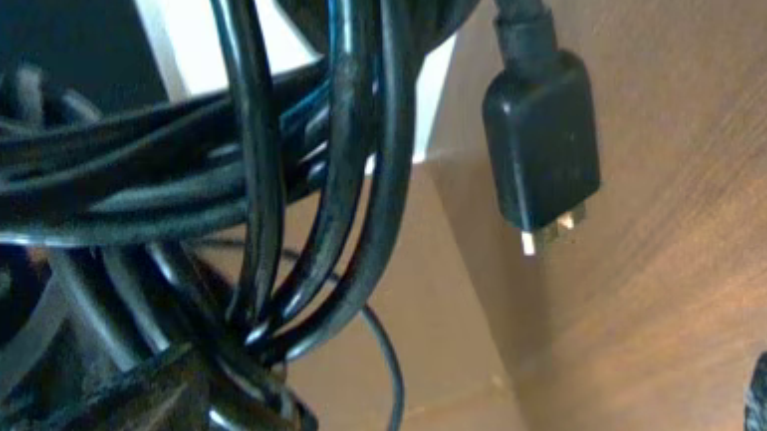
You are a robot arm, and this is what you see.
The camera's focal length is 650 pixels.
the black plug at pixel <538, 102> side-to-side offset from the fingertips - Right: 0.9 cm.
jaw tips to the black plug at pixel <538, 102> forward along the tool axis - 3.2 cm.
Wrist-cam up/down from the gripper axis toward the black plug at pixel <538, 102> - Up.
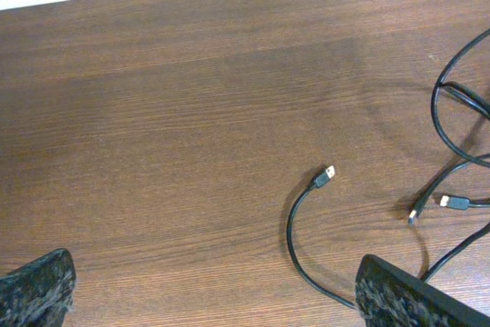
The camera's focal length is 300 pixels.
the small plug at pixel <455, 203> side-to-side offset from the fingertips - Right: 27.4 cm.
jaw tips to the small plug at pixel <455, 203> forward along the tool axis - 21.6 cm.
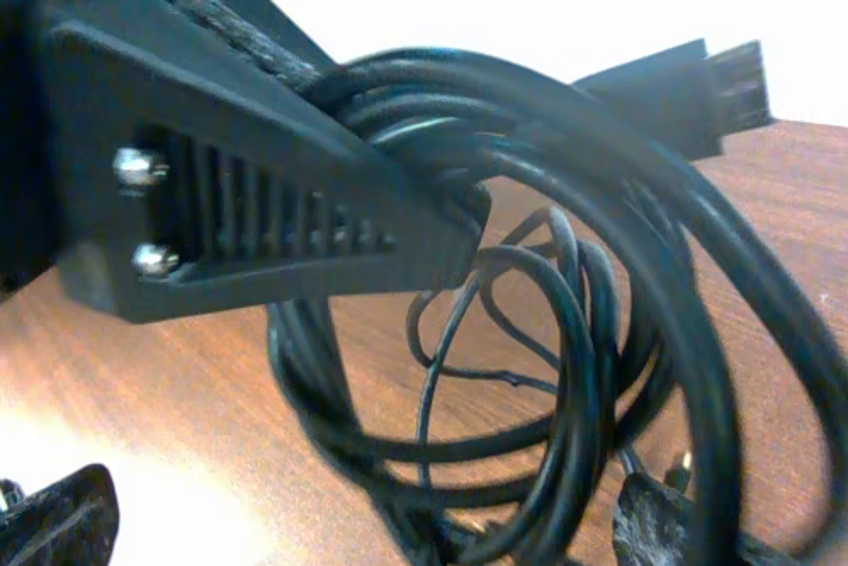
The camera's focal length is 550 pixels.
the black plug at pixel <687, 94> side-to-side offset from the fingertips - Right: 4.4 cm.
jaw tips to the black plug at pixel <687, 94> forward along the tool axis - 0.9 cm.
